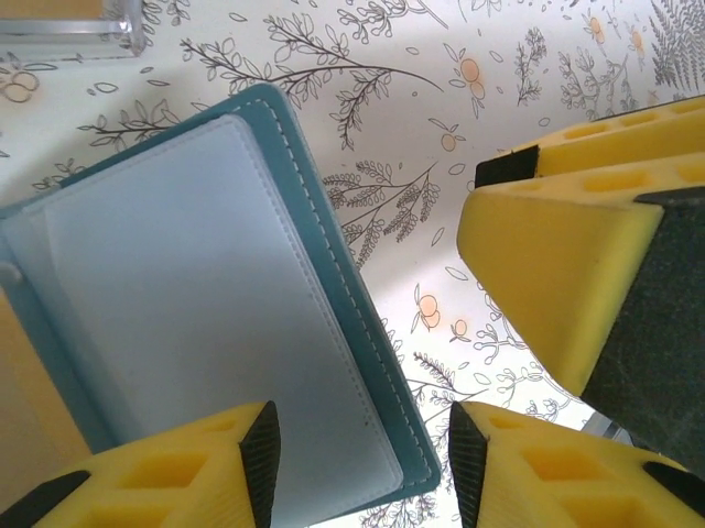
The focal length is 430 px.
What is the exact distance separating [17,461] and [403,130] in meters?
0.16

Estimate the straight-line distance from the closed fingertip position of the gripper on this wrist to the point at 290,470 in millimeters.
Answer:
23

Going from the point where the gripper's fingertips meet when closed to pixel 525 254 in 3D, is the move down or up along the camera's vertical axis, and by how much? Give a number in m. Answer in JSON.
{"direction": "up", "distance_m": 0.036}

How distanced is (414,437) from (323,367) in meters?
0.03

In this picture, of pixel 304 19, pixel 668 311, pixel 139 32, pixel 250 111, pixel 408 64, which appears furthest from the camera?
pixel 408 64

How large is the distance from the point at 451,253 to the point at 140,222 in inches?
4.97

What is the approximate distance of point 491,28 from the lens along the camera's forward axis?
21.5cm

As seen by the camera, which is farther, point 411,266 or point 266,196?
point 411,266

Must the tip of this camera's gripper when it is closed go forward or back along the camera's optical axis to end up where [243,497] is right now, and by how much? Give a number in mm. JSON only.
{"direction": "back", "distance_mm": 25}

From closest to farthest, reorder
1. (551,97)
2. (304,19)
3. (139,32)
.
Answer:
(139,32) < (304,19) < (551,97)

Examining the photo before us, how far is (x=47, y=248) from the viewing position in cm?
9.5

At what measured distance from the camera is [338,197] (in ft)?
0.51

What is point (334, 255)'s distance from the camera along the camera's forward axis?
94mm

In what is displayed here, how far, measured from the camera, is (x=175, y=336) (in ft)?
0.31

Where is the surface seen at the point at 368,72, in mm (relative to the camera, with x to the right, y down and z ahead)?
(5, -76, 169)

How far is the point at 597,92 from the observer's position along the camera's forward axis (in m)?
0.27

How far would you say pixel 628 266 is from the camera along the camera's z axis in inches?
2.40

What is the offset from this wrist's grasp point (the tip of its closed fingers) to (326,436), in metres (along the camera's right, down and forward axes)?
(-0.009, 0.005, 0.005)

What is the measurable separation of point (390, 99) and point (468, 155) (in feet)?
0.15

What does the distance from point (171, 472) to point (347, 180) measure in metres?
0.11

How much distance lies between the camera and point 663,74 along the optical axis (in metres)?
0.33

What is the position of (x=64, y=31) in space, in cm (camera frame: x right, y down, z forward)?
(-7.4, -6.0, 10.8)

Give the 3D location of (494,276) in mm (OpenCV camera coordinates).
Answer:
(27, 2, 84)

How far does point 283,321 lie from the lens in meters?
0.10

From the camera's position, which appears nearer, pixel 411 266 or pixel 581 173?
pixel 581 173

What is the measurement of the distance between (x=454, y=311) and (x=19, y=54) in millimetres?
163
